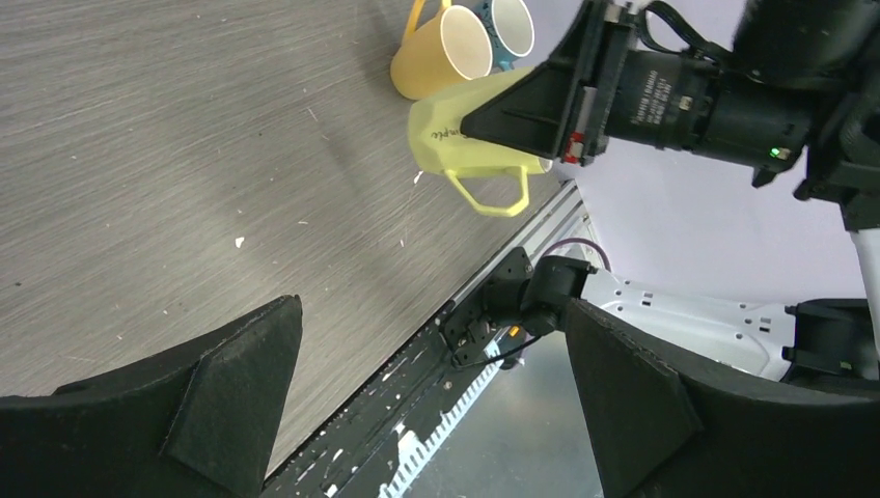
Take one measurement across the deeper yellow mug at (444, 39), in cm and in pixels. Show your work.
Physical size ~ 10.7 cm
Edges: (394, 58), (483, 26)
Size in the image = sqrt((483 - 394)**2 + (58 - 26)**2) = 95 px
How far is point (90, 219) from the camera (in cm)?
33.0
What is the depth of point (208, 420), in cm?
8.9
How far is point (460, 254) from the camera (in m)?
0.592
